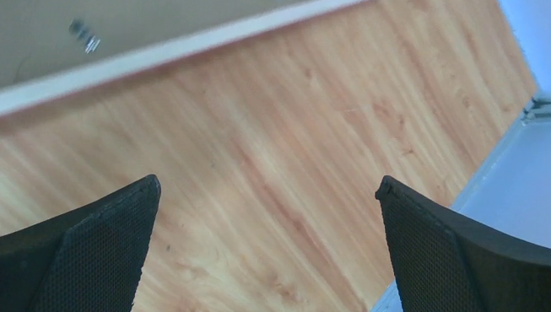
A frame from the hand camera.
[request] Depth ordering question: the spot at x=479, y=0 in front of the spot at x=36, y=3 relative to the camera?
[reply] no
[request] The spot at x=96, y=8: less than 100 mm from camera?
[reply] no
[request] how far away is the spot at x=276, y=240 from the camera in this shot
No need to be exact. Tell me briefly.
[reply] Approximately 373 mm.
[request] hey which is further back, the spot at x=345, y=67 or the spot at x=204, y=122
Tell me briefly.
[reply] The spot at x=345, y=67 is the more distant one.
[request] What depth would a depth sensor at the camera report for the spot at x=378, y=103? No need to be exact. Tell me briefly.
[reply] Looks like 422 mm.
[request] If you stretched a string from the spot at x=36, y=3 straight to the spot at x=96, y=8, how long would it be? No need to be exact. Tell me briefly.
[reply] Just about 41 mm.
